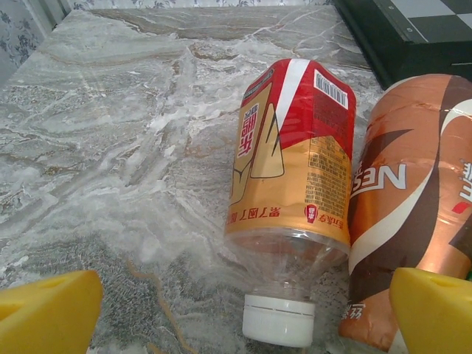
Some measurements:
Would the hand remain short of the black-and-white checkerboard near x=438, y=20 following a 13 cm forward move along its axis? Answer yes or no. yes
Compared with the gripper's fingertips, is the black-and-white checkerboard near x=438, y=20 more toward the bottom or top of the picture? top
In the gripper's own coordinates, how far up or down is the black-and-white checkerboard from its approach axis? up 8.6 cm
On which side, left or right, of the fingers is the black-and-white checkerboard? right
